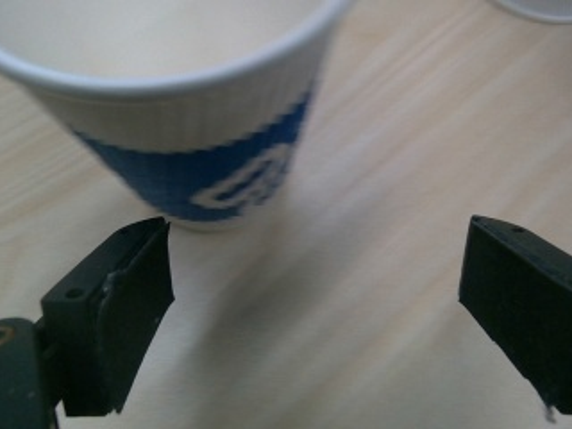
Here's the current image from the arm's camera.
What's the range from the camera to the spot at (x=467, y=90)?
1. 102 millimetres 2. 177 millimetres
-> 2. 177 millimetres
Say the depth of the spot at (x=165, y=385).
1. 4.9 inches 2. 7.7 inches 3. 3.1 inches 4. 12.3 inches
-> 1. 4.9 inches
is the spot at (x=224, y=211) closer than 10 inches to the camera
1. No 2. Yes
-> 2. Yes
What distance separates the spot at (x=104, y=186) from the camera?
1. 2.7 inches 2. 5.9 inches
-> 2. 5.9 inches
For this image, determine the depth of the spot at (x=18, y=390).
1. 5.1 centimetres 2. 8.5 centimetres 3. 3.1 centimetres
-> 1. 5.1 centimetres
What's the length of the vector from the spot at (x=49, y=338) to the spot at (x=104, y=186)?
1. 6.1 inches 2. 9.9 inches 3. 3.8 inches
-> 3. 3.8 inches
